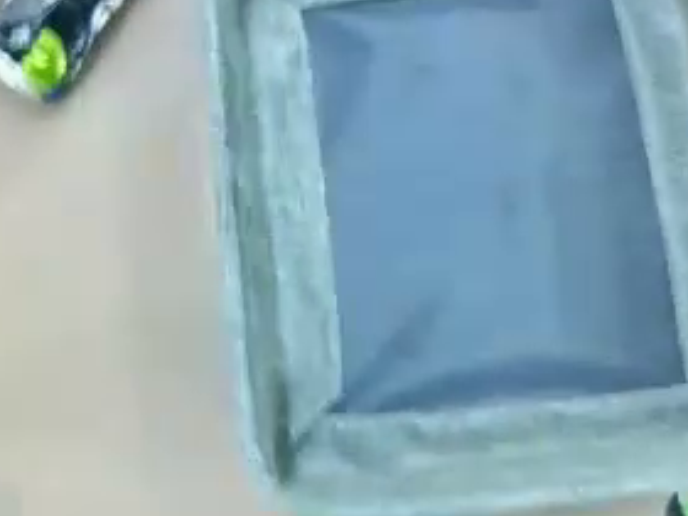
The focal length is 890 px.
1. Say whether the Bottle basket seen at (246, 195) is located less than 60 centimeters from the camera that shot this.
yes
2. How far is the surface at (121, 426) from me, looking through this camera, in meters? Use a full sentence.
Along the camera's viewing axis, the surface at (121, 426) is 0.430 meters out.
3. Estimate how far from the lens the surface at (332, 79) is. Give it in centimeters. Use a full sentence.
In this image, the depth of the surface at (332, 79) is roughly 43.5 centimeters.
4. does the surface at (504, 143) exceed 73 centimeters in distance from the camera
no
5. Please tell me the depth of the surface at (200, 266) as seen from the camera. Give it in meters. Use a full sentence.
The surface at (200, 266) has a depth from the camera of 0.439 meters.
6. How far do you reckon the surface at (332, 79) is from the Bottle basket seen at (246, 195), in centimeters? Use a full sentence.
distance from the surface at (332, 79) to the Bottle basket seen at (246, 195) is roughly 9.2 centimeters
